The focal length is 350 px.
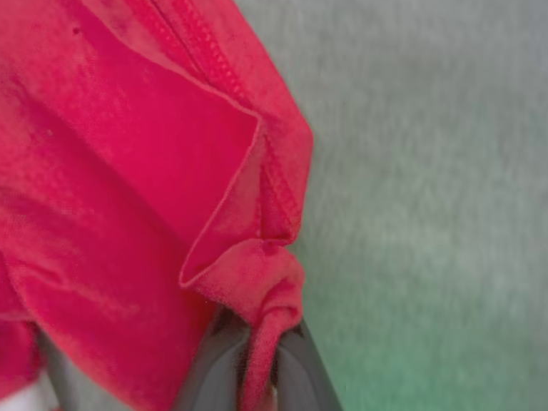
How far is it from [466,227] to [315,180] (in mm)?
50

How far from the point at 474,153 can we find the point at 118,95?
0.114 metres

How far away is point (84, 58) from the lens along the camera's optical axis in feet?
0.338

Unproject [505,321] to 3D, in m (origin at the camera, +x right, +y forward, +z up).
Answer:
(0.071, 0.109, -0.036)

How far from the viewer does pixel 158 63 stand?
0.343 feet

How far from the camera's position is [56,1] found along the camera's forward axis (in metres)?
0.100

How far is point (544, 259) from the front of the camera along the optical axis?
11.3cm

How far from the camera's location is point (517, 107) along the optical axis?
0.121 meters

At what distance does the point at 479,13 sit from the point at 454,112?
0.127 feet

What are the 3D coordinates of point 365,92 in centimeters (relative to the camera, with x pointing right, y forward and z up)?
(2.9, 11.6, 3.6)

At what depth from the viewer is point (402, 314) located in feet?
0.352

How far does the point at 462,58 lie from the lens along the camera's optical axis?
12.1cm

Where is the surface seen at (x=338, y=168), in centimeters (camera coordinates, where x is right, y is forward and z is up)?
(2.0, 11.2, 1.2)

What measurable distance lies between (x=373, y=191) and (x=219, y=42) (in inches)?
2.54

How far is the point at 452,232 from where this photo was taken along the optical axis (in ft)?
0.367

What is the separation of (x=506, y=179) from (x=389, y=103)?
4.5 cm

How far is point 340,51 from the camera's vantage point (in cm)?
11.7

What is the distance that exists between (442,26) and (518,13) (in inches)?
1.21
